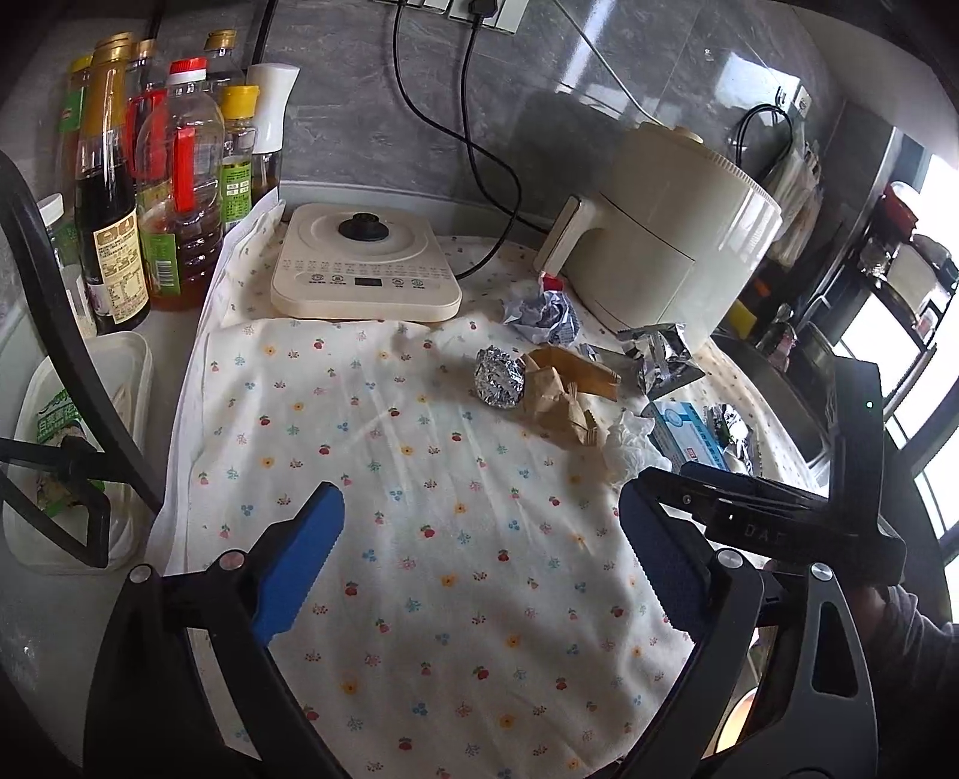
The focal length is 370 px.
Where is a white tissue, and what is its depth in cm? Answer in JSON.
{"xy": [630, 453], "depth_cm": 24.1}
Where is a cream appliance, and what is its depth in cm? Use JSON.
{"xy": [677, 228], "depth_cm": 31.4}
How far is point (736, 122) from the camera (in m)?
0.417
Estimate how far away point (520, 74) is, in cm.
33.7
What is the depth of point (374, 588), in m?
0.160
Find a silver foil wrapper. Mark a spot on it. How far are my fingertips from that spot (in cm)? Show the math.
Where the fingertips would meet: at (477, 480), depth ≈ 13.1 cm
Silver foil wrapper: at (501, 377), depth ≈ 26.0 cm
Ahead = object depth − fingertip depth = 26.0 − 13.1 = 12.9 cm
Right of the fingertips ≈ 1.6 cm
Down from the fingertips ≈ -4.0 cm
Total distance = √(ahead² + right² + down²) = √(12.9² + 1.6² + (-4.0)²) = 13.6 cm
